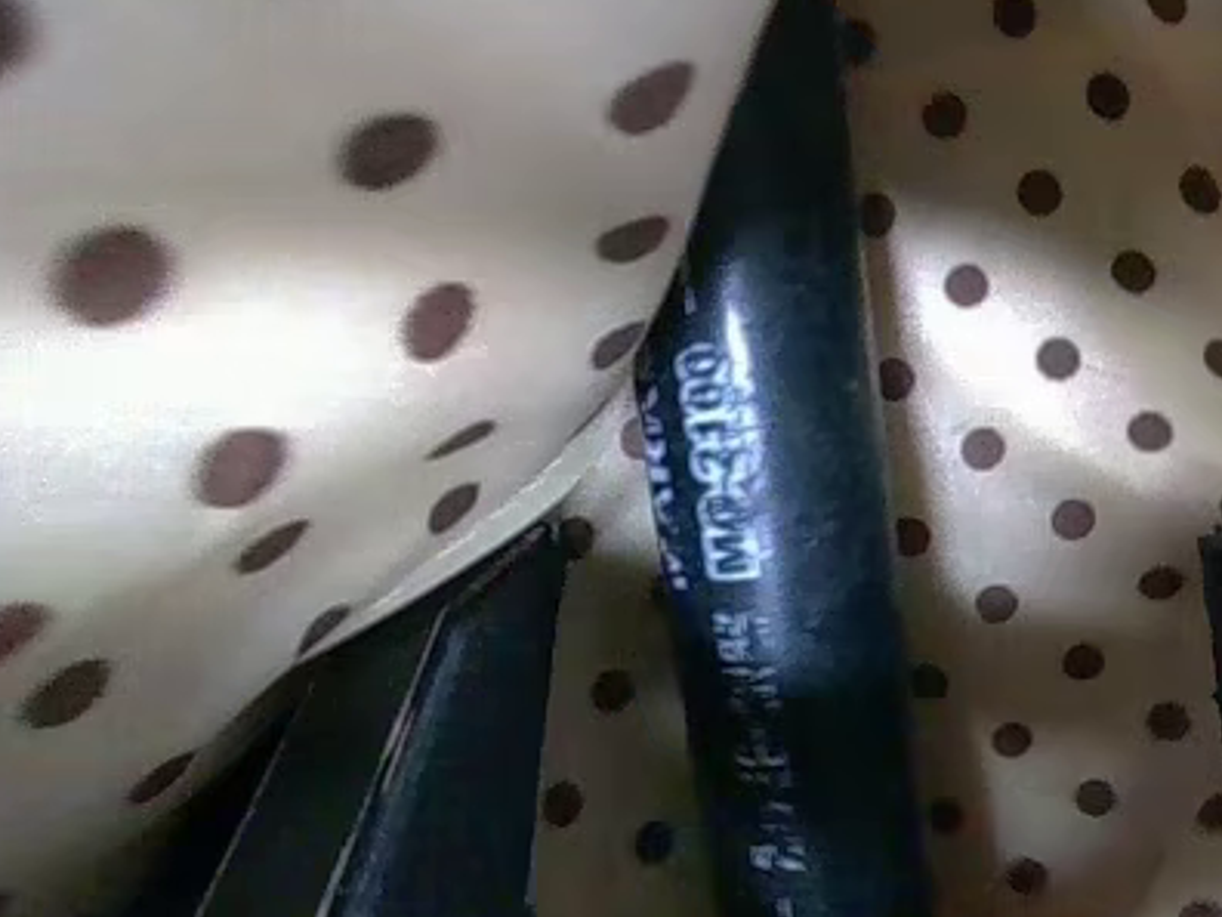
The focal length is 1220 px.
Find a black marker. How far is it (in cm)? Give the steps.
Location: (785, 640)
Edge pixels: (668, 606), (894, 579)
Span in pixels = √((894 - 668)² + (606 - 579)²) = 228 px
Actual span ≈ 1.8 cm
Distance from the camera = focal length · actual span / span in pixels = 1220 · 1.8 / 228 = 9.6 cm
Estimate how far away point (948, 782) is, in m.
0.11
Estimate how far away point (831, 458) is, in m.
0.09
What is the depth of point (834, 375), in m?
0.09
